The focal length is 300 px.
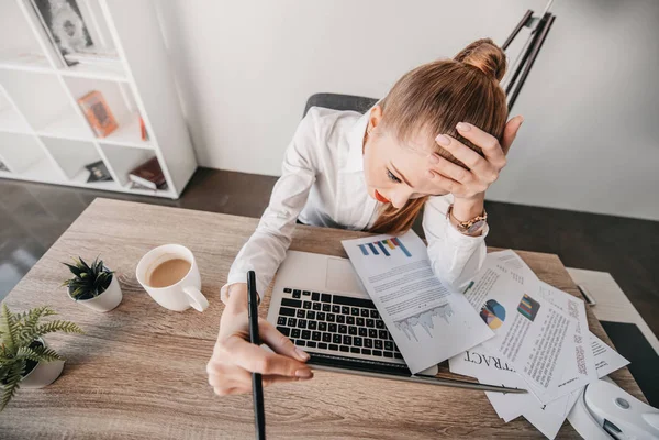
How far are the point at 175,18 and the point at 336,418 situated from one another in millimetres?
1897

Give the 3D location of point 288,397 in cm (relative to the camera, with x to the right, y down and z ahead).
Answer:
(-7, 32, 55)

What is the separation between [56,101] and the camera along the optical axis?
1.83m

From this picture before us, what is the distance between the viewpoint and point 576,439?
541 mm

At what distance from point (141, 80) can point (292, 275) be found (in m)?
1.41

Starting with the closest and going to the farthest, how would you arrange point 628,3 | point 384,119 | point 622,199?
point 384,119 → point 628,3 → point 622,199

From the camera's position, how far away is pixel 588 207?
7.10 feet

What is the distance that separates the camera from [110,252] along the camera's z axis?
723mm

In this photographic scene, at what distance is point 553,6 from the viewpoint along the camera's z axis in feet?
4.59

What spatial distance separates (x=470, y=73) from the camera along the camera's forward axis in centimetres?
59

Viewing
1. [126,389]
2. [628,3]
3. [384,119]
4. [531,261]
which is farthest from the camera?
[628,3]

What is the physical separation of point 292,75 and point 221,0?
0.47 meters

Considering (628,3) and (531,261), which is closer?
(531,261)

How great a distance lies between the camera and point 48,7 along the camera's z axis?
1307mm

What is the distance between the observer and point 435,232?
90 cm

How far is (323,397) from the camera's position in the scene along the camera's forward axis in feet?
1.81

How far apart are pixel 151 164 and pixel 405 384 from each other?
2104 millimetres

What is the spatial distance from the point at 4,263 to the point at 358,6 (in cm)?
220

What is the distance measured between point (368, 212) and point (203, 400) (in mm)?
653

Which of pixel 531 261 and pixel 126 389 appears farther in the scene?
pixel 531 261

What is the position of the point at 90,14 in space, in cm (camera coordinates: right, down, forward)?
(-119, -102, 151)

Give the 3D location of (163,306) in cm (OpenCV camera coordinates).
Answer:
(-35, 18, 64)
